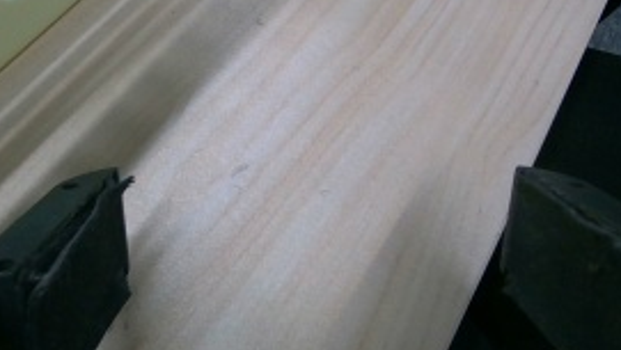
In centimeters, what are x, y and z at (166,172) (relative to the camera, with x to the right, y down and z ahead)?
(-3.4, -0.1, 11.5)

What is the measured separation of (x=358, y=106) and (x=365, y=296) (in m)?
0.049

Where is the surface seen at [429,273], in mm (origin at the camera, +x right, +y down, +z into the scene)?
(26, 22, 114)

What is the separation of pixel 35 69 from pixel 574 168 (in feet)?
0.792

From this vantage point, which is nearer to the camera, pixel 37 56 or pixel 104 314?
pixel 104 314

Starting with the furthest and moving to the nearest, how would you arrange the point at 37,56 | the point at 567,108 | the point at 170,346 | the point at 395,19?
the point at 567,108 → the point at 395,19 → the point at 37,56 → the point at 170,346

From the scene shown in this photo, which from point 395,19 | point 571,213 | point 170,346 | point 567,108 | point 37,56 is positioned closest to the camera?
point 571,213

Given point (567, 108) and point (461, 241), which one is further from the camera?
point (567, 108)

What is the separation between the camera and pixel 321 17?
14.2cm

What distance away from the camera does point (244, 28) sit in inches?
5.36

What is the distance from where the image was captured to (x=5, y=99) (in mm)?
116

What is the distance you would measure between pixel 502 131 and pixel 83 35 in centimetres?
11.4

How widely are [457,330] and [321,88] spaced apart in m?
0.067

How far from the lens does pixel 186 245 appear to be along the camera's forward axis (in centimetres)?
10.9

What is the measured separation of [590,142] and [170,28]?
0.735ft

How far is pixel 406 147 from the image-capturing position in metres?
0.127

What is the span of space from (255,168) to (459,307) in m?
0.055

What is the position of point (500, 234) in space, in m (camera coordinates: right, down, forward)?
(0.045, 0.014, 0.121)

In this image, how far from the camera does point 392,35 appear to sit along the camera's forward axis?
0.142 metres

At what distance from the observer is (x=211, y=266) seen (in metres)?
0.108

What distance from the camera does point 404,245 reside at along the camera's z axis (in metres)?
0.116

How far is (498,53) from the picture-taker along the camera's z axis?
14.5cm
